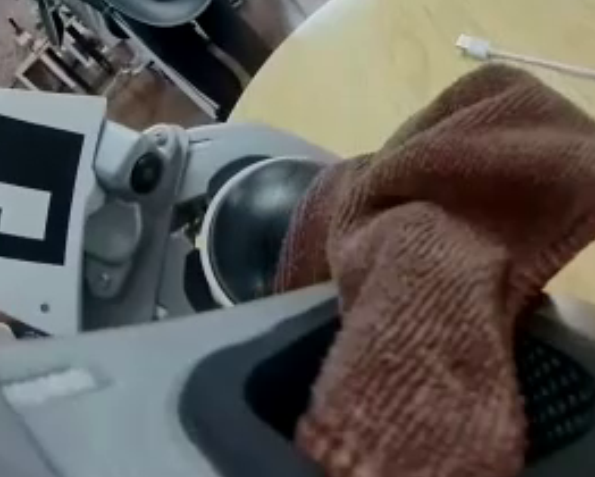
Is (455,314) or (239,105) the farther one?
(239,105)

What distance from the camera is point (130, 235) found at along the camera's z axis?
15.3cm

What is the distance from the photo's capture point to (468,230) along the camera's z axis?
0.073 m

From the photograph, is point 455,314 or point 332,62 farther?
point 332,62

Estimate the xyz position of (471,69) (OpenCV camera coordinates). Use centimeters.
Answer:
(13.3, -12.9, 22.2)

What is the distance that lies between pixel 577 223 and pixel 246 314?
8.0 centimetres

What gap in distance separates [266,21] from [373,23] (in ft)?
7.557

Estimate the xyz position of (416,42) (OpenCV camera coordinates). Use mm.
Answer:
(103, -177, 266)

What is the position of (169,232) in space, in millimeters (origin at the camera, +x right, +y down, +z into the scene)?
(-59, -1, 169)

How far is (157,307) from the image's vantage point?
16.5 cm

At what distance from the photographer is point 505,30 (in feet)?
0.700

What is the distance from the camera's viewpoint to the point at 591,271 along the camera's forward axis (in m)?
0.142

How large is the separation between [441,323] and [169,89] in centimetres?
289.1

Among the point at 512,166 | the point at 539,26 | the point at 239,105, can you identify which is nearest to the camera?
the point at 512,166

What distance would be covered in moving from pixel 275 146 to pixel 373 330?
137 mm

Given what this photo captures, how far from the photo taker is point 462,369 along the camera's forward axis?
0.230ft

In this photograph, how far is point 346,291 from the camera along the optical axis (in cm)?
8.1

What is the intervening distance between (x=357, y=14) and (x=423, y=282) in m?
0.374

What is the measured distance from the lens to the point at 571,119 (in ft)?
0.209

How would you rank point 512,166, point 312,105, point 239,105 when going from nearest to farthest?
point 512,166 < point 312,105 < point 239,105

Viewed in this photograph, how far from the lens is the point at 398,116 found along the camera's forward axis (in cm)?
24.9

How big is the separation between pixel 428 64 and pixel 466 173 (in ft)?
0.755

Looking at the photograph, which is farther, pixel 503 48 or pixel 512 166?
pixel 503 48
